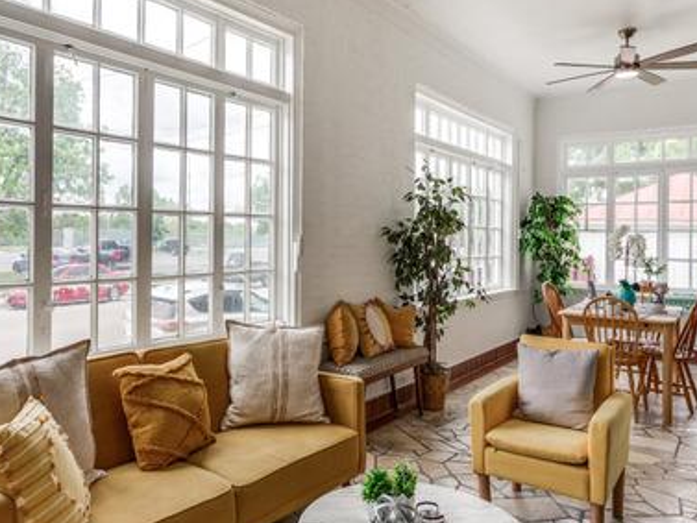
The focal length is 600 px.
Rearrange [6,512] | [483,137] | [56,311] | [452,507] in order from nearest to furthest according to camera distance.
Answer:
1. [6,512]
2. [452,507]
3. [56,311]
4. [483,137]

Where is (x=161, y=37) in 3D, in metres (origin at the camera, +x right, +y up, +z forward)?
(-0.98, 1.17, 3.04)

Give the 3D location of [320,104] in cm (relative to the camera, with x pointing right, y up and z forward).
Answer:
(-20, 106, 401)

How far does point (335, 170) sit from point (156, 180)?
4.86 ft

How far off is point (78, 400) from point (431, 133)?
4.22m

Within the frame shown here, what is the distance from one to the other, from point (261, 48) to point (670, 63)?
11.2 feet

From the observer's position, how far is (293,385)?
309 cm

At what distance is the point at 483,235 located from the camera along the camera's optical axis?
21.9 ft

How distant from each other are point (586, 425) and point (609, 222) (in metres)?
5.00

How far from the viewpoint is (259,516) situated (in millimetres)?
2479

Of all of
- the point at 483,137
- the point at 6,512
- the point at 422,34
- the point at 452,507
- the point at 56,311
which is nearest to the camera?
the point at 6,512

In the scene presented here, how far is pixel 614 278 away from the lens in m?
7.49

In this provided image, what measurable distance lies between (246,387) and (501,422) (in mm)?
1320

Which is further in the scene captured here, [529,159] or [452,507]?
[529,159]

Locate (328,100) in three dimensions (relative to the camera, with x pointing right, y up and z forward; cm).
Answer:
(-15, 111, 409)

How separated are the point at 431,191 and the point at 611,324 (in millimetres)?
1721

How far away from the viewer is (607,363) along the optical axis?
3.16m

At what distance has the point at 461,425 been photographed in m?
4.54

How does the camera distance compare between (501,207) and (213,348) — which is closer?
(213,348)

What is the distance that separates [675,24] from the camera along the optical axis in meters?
5.19

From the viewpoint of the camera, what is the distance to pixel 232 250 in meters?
3.53

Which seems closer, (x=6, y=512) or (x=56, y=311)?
(x=6, y=512)

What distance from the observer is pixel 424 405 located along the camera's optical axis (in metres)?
4.81
